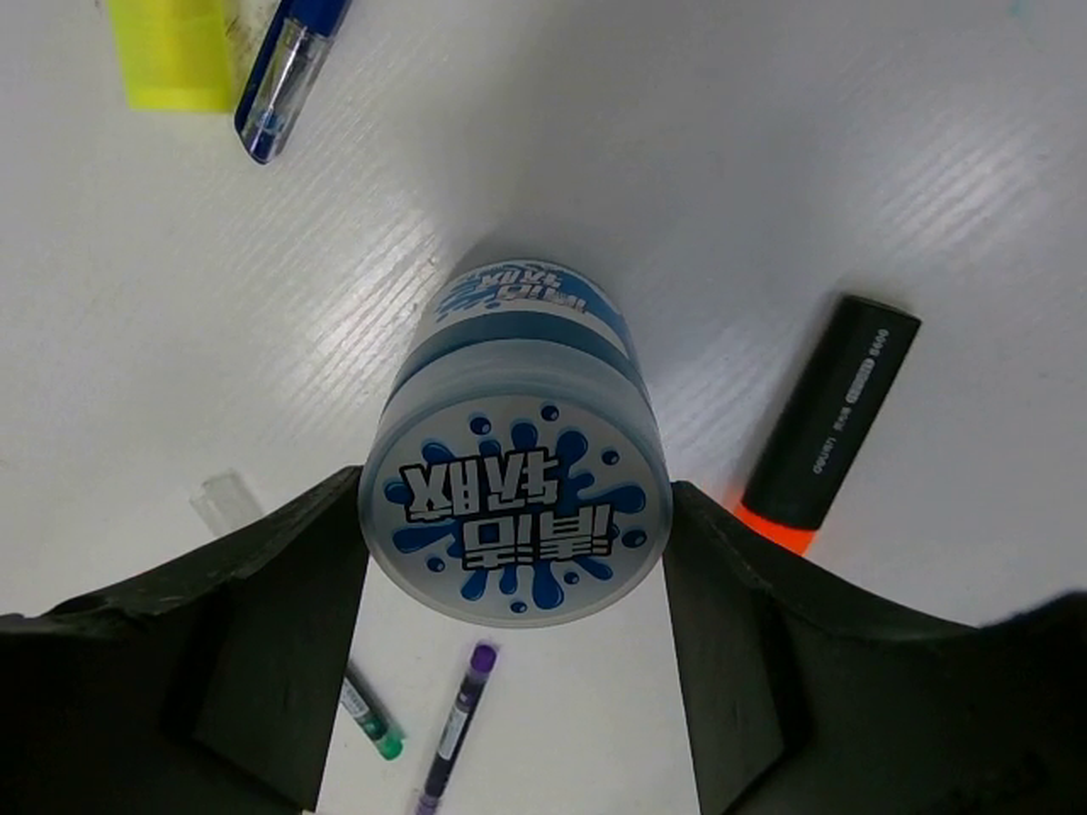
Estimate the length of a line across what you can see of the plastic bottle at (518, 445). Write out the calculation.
Real size ≈ 5.8 cm
Opposite edges: (360, 478), (652, 418)
Size in pixels = √((652 − 360)² + (478 − 418)²) = 298 px
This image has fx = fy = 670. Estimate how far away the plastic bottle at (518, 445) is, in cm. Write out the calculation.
Depth = focal length × real size ÷ size in pixels = 670 × 5.8 ÷ 298 = 13.0 cm
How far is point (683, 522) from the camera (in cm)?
12.3
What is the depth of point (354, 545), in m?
0.132
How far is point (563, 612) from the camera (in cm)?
14.6
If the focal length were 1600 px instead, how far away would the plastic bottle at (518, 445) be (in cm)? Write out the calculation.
Depth = focal length × real size ÷ size in pixels = 1600 × 5.8 ÷ 298 = 31.1 cm
